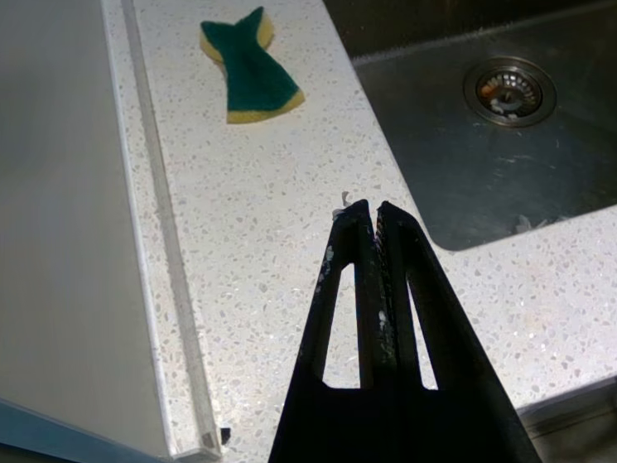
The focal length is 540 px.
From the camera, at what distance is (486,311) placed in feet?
0.951

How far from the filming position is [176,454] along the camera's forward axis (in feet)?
0.793

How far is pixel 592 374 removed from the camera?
0.273 m

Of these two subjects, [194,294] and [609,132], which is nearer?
[194,294]

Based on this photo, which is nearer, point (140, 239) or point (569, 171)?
point (140, 239)

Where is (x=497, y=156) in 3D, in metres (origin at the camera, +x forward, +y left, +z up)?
(0.609, -0.218, 0.086)

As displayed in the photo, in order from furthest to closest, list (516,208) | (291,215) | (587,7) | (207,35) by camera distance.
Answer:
1. (587,7)
2. (516,208)
3. (207,35)
4. (291,215)

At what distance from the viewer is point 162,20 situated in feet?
1.273

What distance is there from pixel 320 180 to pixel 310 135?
3.5 centimetres

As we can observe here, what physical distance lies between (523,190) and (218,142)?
1.271 ft

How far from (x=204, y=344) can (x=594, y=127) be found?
1.799 ft

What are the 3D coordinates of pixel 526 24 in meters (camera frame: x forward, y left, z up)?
(0.708, -0.292, 0.276)

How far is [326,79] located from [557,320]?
0.686 feet

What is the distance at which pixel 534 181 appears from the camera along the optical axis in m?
0.590

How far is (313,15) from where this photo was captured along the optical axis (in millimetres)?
398

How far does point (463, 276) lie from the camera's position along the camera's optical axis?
30.0 cm

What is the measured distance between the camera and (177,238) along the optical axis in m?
0.296

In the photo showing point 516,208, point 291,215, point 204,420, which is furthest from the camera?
point 516,208

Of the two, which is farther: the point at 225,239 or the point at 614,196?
the point at 614,196

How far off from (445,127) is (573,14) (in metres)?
0.268

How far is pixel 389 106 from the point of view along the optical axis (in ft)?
2.147

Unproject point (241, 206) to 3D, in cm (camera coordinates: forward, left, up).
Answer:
(30.9, 3.7, 1.4)

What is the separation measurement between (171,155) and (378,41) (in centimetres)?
44.1
